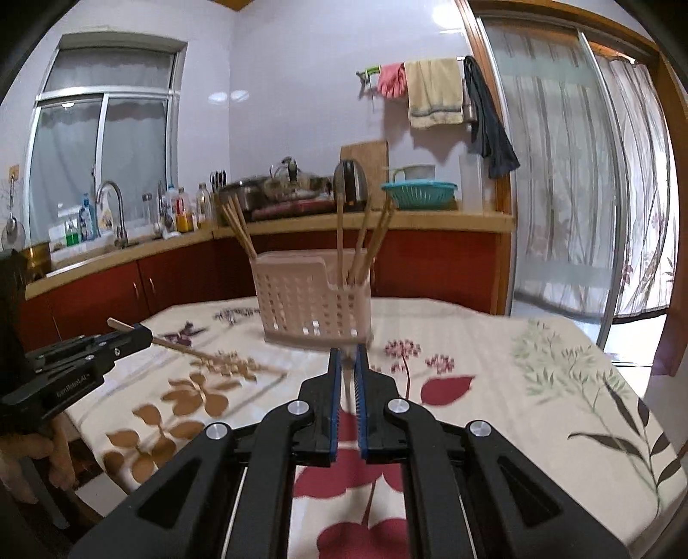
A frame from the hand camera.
<question>distance from camera to the surface at x=363, y=500? In cm, please. No need to be exact.</question>
<answer>Around 16 cm</answer>
<question>The surface at x=153, y=122 — depth? In cm, please. No need to be exact.</question>
<answer>Around 120 cm</answer>
<question>How much farther away does the surface at x=147, y=225 sit than the surface at x=321, y=263? In cm, please. No need to be exact.</question>
<answer>Around 85 cm</answer>
